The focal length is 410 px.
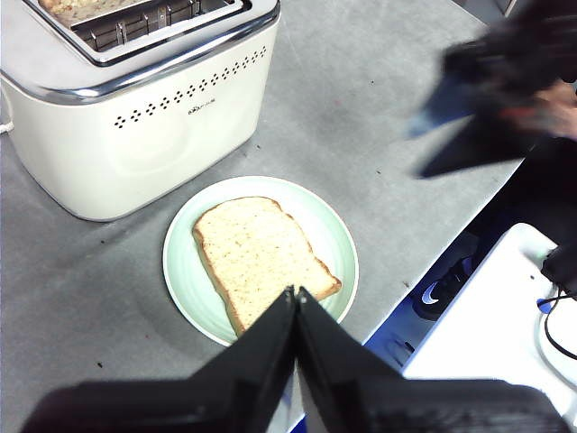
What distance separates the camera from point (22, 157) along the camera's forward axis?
40.0 centimetres

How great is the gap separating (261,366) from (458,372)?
400 mm

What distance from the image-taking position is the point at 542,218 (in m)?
0.857

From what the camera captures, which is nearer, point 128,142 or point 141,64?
point 141,64

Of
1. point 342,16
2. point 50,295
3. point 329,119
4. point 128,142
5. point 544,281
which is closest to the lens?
point 128,142

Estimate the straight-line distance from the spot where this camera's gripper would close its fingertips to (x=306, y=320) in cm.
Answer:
2.9

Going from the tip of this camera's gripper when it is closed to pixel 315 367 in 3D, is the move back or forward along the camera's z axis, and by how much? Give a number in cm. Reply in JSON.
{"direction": "back", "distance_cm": 4.5}

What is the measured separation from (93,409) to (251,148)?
482mm

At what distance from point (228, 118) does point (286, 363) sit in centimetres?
36.0

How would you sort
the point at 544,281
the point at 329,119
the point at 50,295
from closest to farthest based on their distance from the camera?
the point at 50,295
the point at 544,281
the point at 329,119

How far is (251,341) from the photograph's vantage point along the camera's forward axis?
0.093 meters

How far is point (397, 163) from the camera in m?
0.568

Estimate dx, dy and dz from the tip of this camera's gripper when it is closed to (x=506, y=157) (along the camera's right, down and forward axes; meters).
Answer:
(0.150, -0.069, 0.160)

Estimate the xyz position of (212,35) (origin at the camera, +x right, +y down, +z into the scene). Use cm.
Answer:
(-6.7, -14.8, 33.6)

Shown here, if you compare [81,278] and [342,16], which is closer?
[81,278]

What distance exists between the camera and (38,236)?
1.311 ft

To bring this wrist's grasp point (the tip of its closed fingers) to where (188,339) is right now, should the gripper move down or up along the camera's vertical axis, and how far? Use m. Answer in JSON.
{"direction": "down", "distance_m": 0.086}

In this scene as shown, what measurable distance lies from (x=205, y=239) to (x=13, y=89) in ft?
0.668

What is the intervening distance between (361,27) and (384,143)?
277 millimetres

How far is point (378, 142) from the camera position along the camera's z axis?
22.94 inches

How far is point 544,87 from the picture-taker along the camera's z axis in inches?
11.19

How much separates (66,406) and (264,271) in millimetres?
366

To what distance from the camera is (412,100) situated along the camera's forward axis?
65.2 centimetres

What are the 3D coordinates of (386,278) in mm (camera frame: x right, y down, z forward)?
(104, 70, 465)

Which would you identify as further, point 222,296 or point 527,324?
point 527,324

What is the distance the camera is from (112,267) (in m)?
0.399

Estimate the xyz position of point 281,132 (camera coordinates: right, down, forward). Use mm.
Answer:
(-18, -114, 549)
